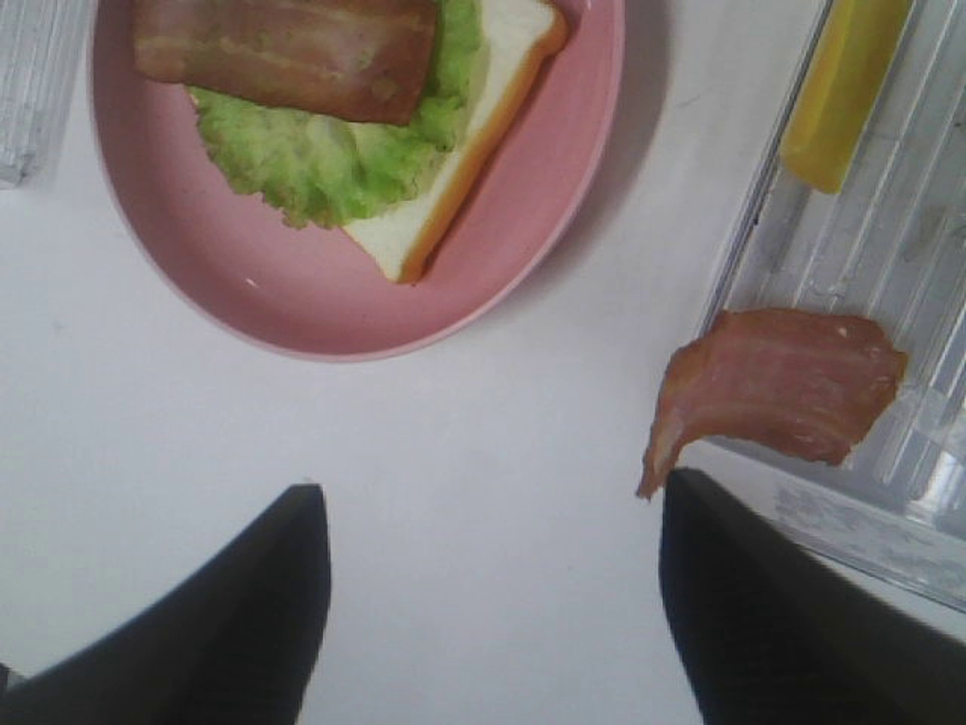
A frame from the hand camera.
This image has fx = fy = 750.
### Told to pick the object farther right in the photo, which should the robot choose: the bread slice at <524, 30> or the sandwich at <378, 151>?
the bread slice

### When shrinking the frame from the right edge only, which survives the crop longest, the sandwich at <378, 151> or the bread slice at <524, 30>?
the sandwich

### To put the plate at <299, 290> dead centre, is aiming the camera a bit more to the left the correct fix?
yes

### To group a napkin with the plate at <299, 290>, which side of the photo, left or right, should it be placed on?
left

